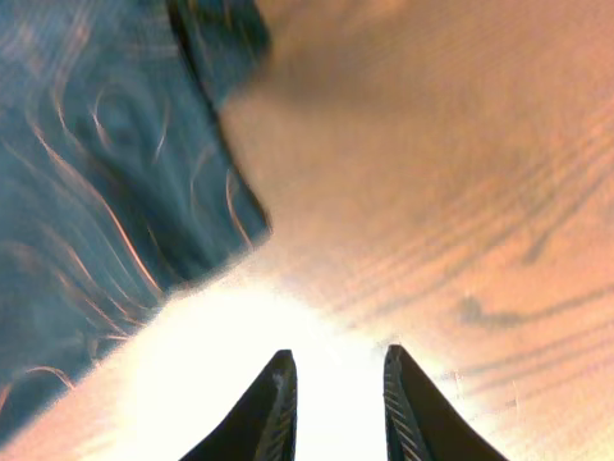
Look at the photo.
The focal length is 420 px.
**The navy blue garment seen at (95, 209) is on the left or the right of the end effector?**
left

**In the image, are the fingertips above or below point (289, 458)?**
above

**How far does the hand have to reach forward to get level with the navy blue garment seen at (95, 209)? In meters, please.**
0.146 meters

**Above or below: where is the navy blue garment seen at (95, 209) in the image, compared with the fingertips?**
above

